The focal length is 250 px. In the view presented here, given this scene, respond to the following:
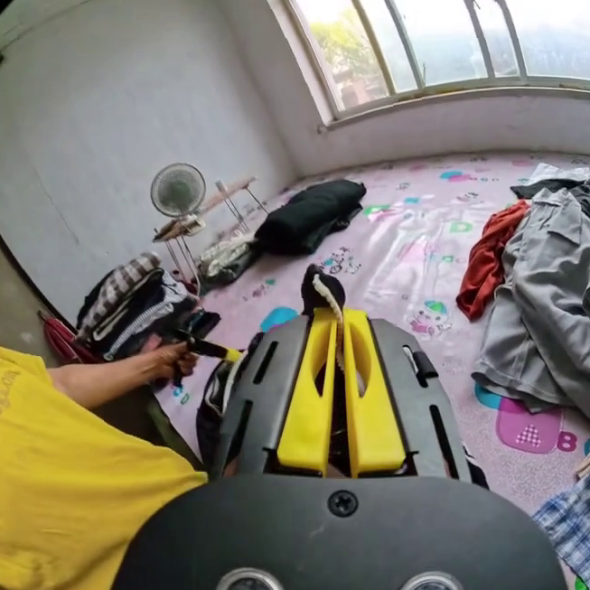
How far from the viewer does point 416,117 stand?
146.5 cm

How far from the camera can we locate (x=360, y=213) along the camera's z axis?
4.131 feet

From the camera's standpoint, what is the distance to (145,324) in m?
0.822

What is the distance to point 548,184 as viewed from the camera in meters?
0.697

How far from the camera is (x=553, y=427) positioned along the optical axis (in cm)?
25.7

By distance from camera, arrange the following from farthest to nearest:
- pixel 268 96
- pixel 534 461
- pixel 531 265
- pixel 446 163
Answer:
1. pixel 268 96
2. pixel 446 163
3. pixel 531 265
4. pixel 534 461

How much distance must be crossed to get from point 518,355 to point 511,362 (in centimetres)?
2.0

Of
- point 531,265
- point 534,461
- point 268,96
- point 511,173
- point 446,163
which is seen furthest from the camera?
point 268,96

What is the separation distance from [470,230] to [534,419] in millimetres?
704

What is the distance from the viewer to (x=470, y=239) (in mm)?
734

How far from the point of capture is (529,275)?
38.4 cm

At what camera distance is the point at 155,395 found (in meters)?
0.881

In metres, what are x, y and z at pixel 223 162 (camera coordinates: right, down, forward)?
(-0.650, -1.142, 2.033)

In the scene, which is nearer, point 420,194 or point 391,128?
point 420,194

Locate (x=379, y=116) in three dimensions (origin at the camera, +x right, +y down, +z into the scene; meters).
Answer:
(0.602, -1.400, 1.624)

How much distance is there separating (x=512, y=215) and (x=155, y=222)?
6.935ft

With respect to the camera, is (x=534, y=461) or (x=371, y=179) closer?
(x=534, y=461)

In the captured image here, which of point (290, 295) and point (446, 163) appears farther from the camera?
point (446, 163)

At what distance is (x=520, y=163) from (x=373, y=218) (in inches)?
40.32

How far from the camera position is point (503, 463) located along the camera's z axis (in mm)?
274

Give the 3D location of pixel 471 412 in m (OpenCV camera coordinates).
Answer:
(0.328, 0.225, 0.373)

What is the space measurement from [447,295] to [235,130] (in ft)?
7.439

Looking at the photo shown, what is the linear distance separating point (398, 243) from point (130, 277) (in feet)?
3.205
